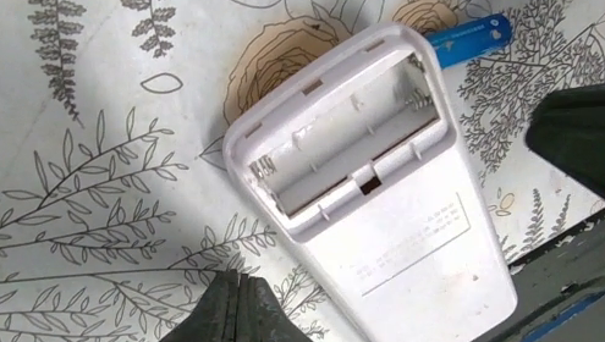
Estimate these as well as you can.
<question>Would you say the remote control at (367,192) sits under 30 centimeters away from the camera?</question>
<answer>Yes.</answer>
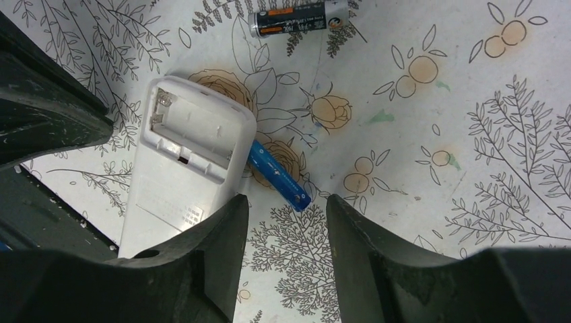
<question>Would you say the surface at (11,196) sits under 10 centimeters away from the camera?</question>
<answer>No.</answer>
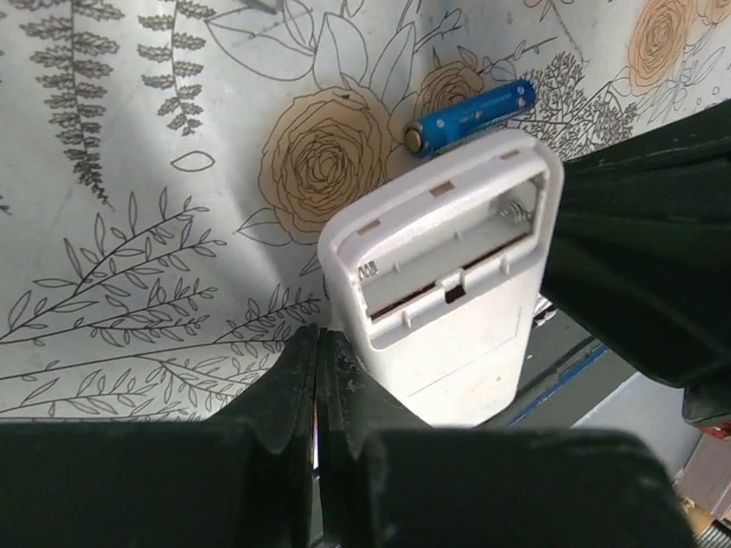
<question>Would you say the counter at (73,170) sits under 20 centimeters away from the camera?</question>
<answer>Yes.</answer>
